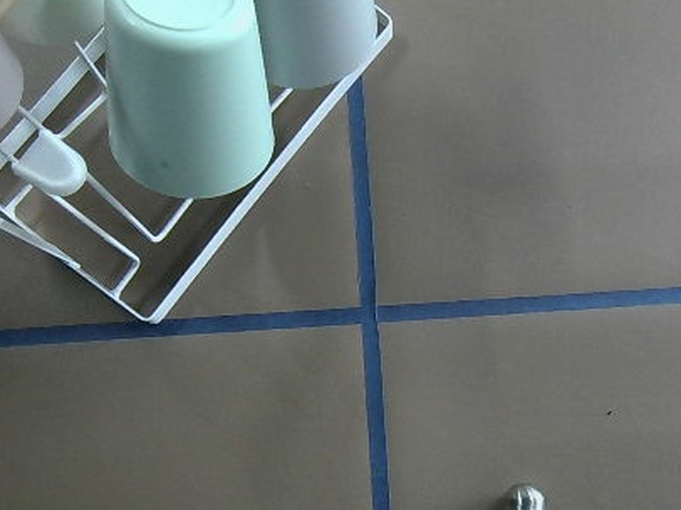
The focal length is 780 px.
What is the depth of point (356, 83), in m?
0.46
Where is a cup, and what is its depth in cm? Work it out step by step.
Location: (187, 83)
Opposite edges: (108, 83), (266, 77)
Size in pixels = √((266 − 108)² + (83 − 77)²) = 158 px
True size ≈ 6.4 cm
Distance from the camera = focal length × true size ÷ size in pixels = 780 × 6.4 ÷ 158 = 31.6 cm
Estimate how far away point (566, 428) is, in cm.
45.2
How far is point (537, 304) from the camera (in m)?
0.46
